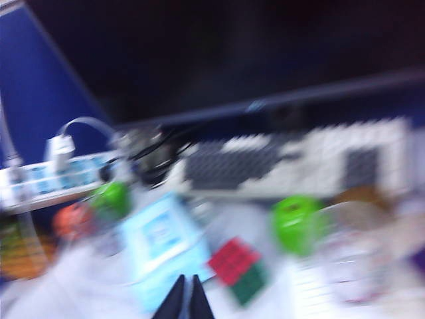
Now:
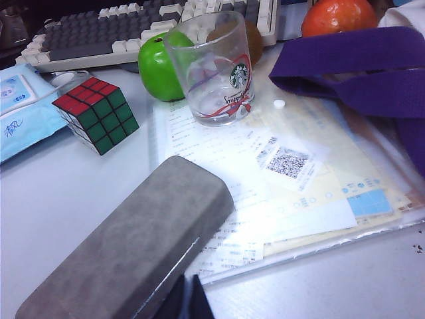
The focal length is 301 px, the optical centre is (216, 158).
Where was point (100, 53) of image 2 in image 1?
[234, 187]
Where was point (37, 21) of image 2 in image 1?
[177, 142]
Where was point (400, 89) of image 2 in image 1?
out of view
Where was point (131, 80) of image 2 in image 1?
[261, 217]
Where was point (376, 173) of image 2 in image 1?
out of view
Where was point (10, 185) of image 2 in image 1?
out of view
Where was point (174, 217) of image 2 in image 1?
out of view
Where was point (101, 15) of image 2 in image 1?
[231, 146]
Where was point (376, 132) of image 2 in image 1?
out of view
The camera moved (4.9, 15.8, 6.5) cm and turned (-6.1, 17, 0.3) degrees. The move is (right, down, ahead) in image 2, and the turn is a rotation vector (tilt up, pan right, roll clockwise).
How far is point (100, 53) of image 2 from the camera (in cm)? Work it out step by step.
In image 1: (234, 187)
Lens distortion: small
Corrected for the turn = (234, 187) rotated by (6.1, -17, -0.3) degrees = (143, 155)
Disparity in y = 155 - 53 = 102 px
Pixels from centre = 155 - 158 = -3 px
Depth = (focal length * move down - pixels from centre * move ahead) / disparity = (301 * 15.8 - (-3) * 6.5) / 102 = (4755.8 - (-19.5)) / 102 = 4775.3 / 102 = 46.8 cm
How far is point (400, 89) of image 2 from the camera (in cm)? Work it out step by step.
In image 1: out of view, so can't triangulate
Depth ~ 21.7 cm
